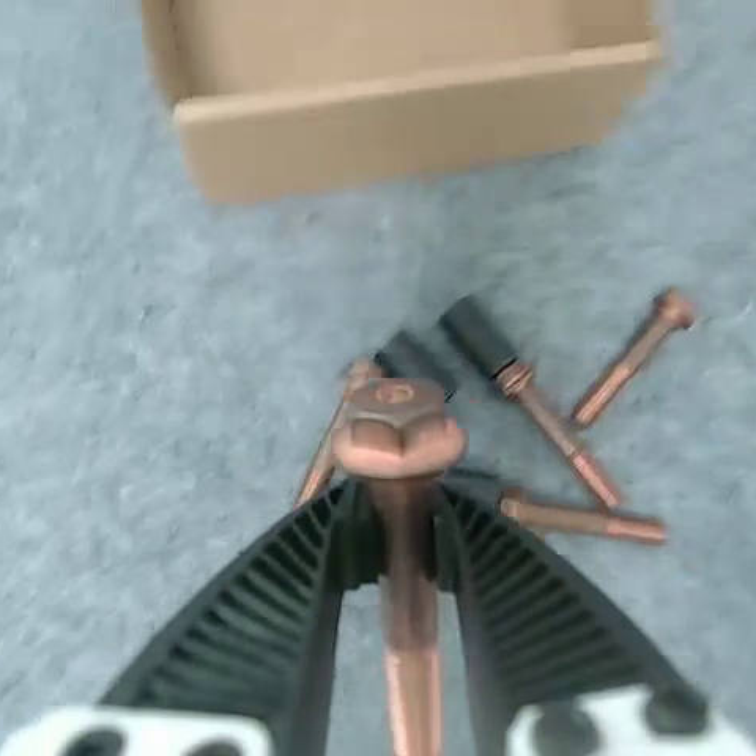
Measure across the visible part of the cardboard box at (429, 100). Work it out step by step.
Physical size ≈ 18.7 cm
Opposite edges: (169, 100), (627, 100)
Size in pixels = 627 − 169 = 458 px
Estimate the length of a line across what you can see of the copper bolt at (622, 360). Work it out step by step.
Physical size ≈ 7.2 cm
Opposite edges: (573, 409), (687, 298)
Size in pixels = √((687 − 573)² + (409 − 298)²) = 159 px
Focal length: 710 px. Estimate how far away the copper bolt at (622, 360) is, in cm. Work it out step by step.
Depth = focal length × physical size ÷ size in pixels = 710 × 7.2 ÷ 159 = 32.2 cm
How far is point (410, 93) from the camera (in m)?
0.265
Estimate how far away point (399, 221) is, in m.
0.324
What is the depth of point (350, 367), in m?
0.305
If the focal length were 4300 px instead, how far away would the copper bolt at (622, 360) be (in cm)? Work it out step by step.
Depth = focal length × physical size ÷ size in pixels = 4300 × 7.2 ÷ 159 = 194.7 cm
